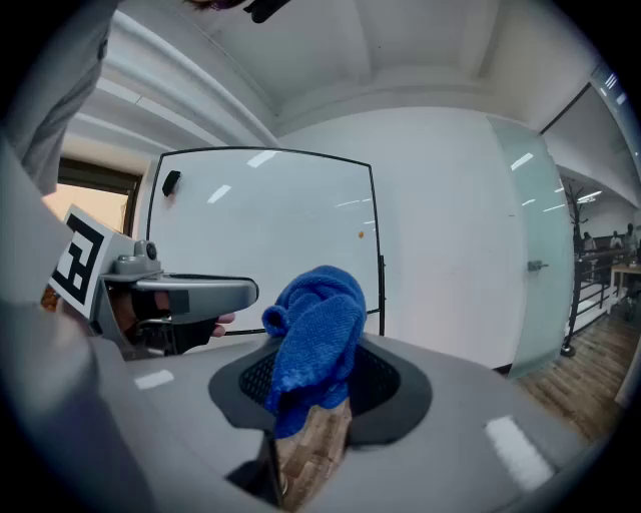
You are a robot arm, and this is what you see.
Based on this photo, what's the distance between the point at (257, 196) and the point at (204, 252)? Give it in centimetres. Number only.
36.4
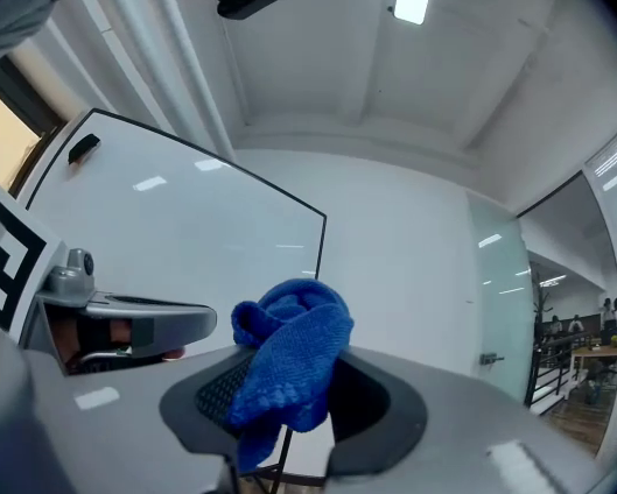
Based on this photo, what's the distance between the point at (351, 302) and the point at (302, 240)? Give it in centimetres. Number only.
52.1
